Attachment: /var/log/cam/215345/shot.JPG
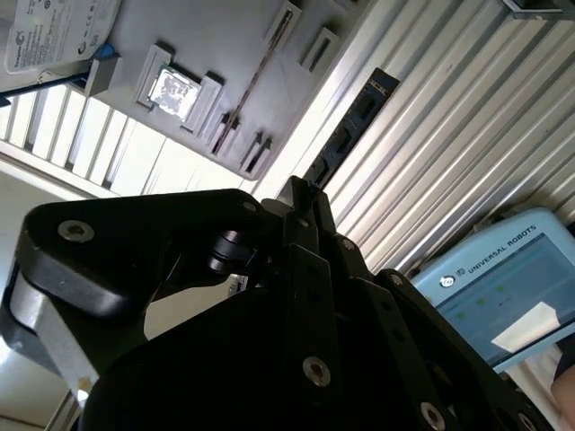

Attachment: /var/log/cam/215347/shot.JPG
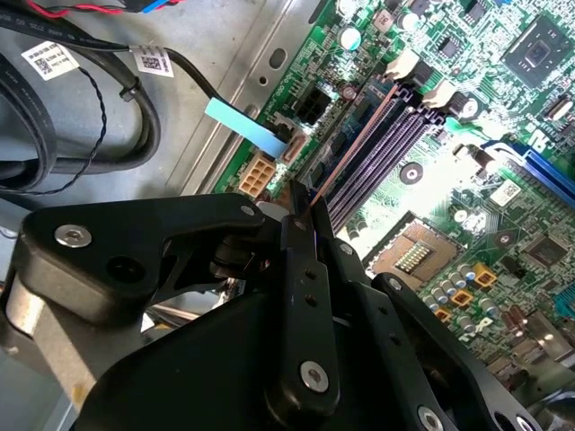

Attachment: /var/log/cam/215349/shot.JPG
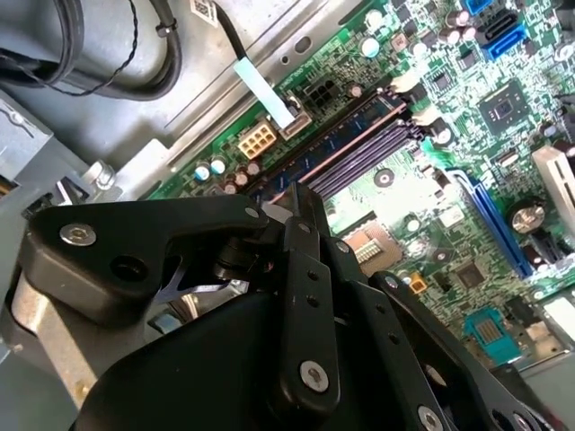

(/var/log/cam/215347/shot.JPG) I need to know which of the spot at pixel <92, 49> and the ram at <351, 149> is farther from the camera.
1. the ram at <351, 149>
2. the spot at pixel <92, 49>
1. the ram at <351, 149>

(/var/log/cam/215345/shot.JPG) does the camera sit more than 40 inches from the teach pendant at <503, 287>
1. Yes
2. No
2. No

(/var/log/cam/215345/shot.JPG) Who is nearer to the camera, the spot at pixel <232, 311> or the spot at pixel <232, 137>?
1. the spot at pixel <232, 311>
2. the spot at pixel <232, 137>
1. the spot at pixel <232, 311>

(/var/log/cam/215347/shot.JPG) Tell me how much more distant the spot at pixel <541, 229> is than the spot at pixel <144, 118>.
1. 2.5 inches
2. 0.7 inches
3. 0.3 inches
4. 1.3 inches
4. 1.3 inches

